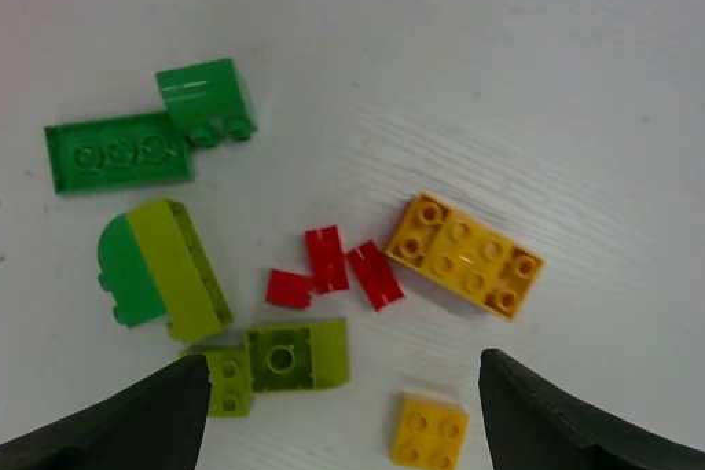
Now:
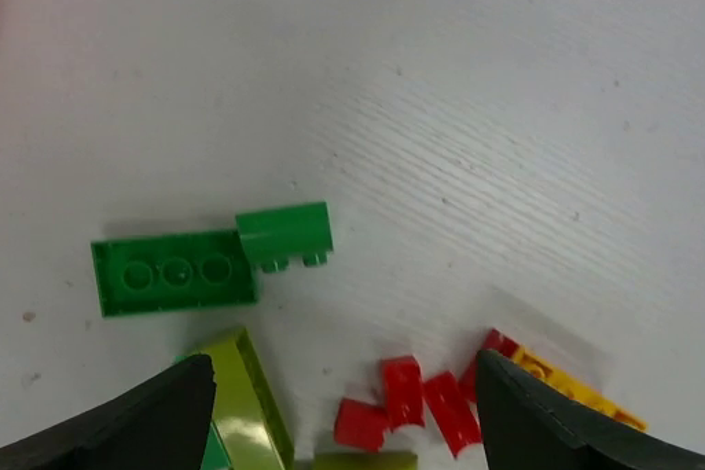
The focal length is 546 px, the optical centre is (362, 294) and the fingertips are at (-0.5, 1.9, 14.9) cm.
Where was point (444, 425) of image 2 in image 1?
[369, 288]
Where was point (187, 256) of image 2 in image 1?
[128, 138]
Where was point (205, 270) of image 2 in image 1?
[144, 150]
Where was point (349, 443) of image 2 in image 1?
[281, 305]
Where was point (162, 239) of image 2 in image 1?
[105, 122]
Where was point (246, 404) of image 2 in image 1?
[181, 264]
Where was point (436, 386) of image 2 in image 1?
[360, 254]
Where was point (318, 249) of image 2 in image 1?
[235, 114]
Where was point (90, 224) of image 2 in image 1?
[43, 119]
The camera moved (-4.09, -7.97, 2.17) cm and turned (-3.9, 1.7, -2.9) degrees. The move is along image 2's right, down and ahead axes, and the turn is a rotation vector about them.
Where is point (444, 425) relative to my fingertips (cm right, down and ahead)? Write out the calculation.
Same point in image 1: (369, 288)
Lens distortion: small
Without the rotation = (369, 288) rotated by (3.9, -1.7, 2.9) degrees = (354, 251)
Parallax in y = 251 - 425 = -174 px
Pixels from centre = 251 - 294 = -43 px
Depth = (focal length * move down - pixels from centre * move ahead) / parallax = (546 * (-7.97) - (-43) * 2.17) / (-174) = (-4351.62 - (-93.31)) / (-174) = -4258.31 / (-174) = 24.5 cm
Right of the camera = (x - centre x) * depth / focal length = (444 - 362) * 24.5 / 546 = 3.7 cm
Down from the camera = (y - centre y) * depth / focal length = (425 - 294) * 24.5 / 546 = 5.9 cm
From the fingertips = (right, down, depth) - fingertips = (3.7, 5.9, 24.5) - (-0.5, 1.9, 14.9) = (4.2, 4.0, 9.6) cm
If I closed now, would that point be between the fingertips? no
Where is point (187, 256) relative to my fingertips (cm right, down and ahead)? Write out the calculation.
Same point in image 1: (128, 138)
Lens distortion: small
Without the rotation = (128, 138) rotated by (3.9, -1.7, 2.9) degrees = (112, 82)
Parallax in y = 82 - 256 = -174 px
Pixels from centre = 82 - 294 = -212 px
Depth = (focal length * move down - pixels from centre * move ahead) / parallax = (546 * (-7.97) - (-212) * 2.17) / (-174) = (-4351.62 - (-460.04)) / (-174) = -3891.58 / (-174) = 22.4 cm
Right of the camera = (x - centre x) * depth / focal length = (187 - 362) * 22.4 / 546 = -7.2 cm
Down from the camera = (y - centre y) * depth / focal length = (256 - 294) * 22.4 / 546 = -1.6 cm
From the fingertips = (right, down, depth) - fingertips = (-7.2, -1.6, 22.4) - (-0.5, 1.9, 14.9) = (-6.7, -3.5, 7.5) cm
If I closed now, would that point be between the fingertips? no
